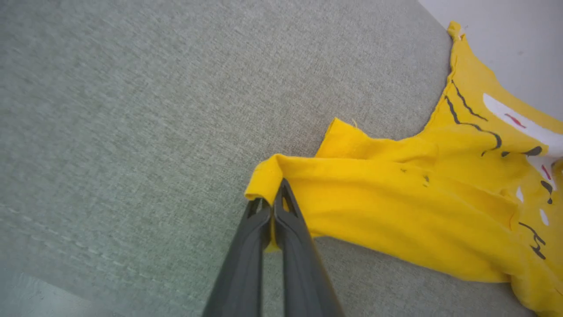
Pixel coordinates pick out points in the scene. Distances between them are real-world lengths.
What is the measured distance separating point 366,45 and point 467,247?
0.559ft

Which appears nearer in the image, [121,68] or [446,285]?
[121,68]

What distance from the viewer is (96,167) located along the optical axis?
0.101 metres

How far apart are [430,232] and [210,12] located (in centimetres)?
19.7

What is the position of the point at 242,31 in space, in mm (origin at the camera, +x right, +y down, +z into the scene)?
(-24, -80, 141)

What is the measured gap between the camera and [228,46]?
0.134 meters

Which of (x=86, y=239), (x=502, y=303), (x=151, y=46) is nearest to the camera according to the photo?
(x=86, y=239)

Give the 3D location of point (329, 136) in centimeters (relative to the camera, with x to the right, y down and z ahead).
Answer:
(3.0, -1.0, 13.3)

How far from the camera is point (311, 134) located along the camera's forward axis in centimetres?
13.9

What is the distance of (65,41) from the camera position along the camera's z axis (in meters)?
0.105

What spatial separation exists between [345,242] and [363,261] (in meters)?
0.018

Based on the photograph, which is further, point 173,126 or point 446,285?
point 446,285

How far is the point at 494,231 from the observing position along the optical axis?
0.469 feet

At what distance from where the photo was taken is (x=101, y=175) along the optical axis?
101 millimetres

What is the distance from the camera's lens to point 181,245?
109mm

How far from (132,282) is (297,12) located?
0.655 ft

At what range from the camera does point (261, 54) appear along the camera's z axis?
140mm

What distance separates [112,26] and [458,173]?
0.249 metres

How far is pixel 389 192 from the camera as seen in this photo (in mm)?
125

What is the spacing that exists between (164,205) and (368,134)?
0.134 meters

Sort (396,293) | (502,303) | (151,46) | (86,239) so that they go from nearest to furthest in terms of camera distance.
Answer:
(86,239), (151,46), (396,293), (502,303)

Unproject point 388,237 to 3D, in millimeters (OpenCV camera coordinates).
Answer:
(63, 50, 126)
